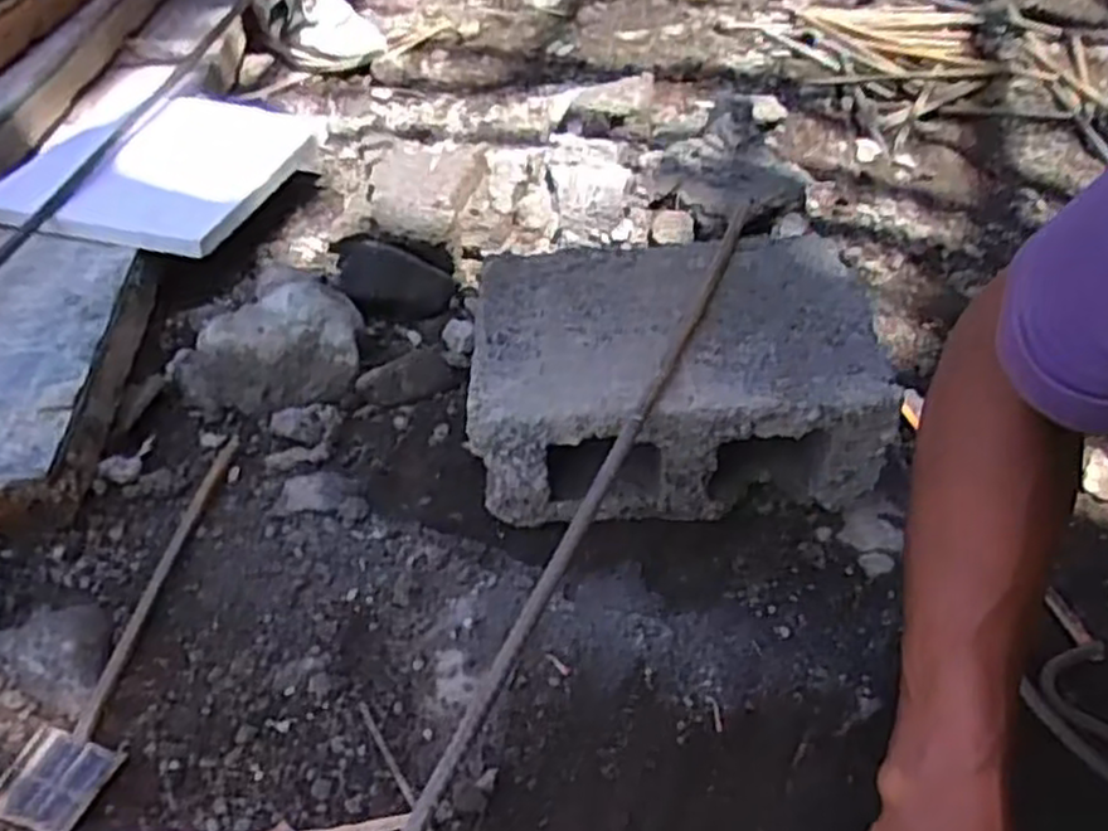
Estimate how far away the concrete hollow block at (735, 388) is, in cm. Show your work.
Endpoints: (466, 397), (892, 368)
Actual size: about 31.3 cm
Size in the image = sqrt((892 - 466)^2 + (397 - 368)^2) = 427 px
Focal length: about 940 px
Depth = focal length * actual size / size in the image = 940 * 31.3 / 427 = 68.9 cm
